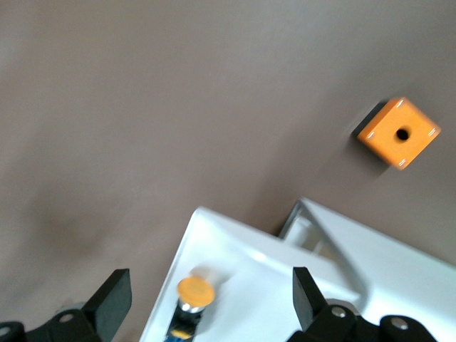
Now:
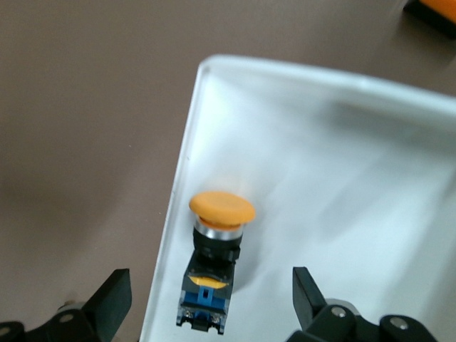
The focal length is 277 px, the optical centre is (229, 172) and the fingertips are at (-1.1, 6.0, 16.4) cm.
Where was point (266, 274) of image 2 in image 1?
[218, 324]
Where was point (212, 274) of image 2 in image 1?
[184, 329]
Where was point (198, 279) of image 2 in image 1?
[175, 332]
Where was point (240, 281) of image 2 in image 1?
[202, 329]
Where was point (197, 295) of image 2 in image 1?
[173, 340]
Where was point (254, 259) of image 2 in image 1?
[211, 318]
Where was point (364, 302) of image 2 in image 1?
out of view
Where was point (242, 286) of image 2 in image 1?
[202, 330]
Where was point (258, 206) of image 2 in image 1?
[216, 290]
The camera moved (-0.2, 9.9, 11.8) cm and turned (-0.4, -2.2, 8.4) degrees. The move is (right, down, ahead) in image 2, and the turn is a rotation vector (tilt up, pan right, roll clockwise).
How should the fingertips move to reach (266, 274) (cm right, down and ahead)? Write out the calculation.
In image 1: (218, 324)
Lens distortion: small
Without the rotation = (218, 324) rotated by (0.4, 2.2, -8.4) degrees = (251, 321)
Parallax in y = 321 - 274 = 47 px
Pixels from centre = 321 - 172 = 149 px
Depth = (focal length * move down - pixels from centre * move ahead) / parallax = (277 * 9.9 - 149 * 11.8) / 47 = (2742.3 - 1758.2) / 47 = 984.1 / 47 = 20.9 cm
Right of the camera = (x - centre x) * depth / focal length = (266 - 229) * 20.9 / 277 = 2.8 cm
Down from the camera = (y - centre y) * depth / focal length = (274 - 172) * 20.9 / 277 = 7.7 cm
Offset = (right, down, depth) - fingertips = (2.8, 7.7, 20.9) - (-1.1, 6.0, 16.4) = (3.9, 1.7, 4.5) cm
Between the fingers? no
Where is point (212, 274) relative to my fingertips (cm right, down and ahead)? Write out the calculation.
In image 1: (184, 329)
Lens distortion: small
Without the rotation = (184, 329) rotated by (0.4, 2.2, -8.4) degrees = (218, 330)
Parallax in y = 330 - 274 = 56 px
Pixels from centre = 330 - 172 = 158 px
Depth = (focal length * move down - pixels from centre * move ahead) / parallax = (277 * 9.9 - 158 * 11.8) / 56 = (2742.3 - 1864.4) / 56 = 877.9 / 56 = 15.7 cm
Right of the camera = (x - centre x) * depth / focal length = (212 - 229) * 15.7 / 277 = -1.0 cm
Down from the camera = (y - centre y) * depth / focal length = (274 - 172) * 15.7 / 277 = 5.8 cm
Offset = (right, down, depth) - fingertips = (-1.0, 5.8, 15.7) - (-1.1, 6.0, 16.4) = (0.1, -0.2, -0.7) cm
Between the fingers? yes
